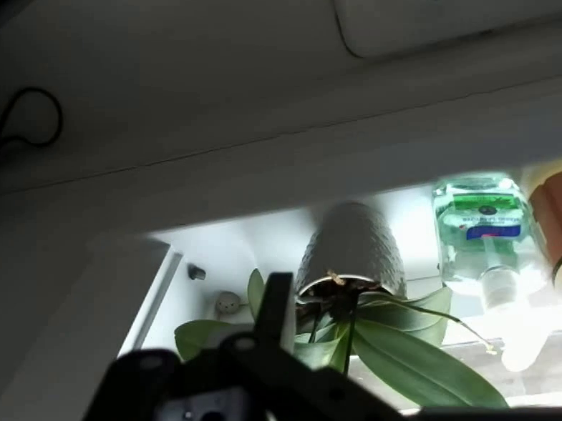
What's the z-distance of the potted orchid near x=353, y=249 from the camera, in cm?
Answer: 38.2
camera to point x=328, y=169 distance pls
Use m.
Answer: 0.510
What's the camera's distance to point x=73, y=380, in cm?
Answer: 39.0
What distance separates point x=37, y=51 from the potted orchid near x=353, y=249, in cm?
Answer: 52.5
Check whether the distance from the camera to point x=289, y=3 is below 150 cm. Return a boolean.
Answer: True
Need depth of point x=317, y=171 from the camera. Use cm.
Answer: 51.5
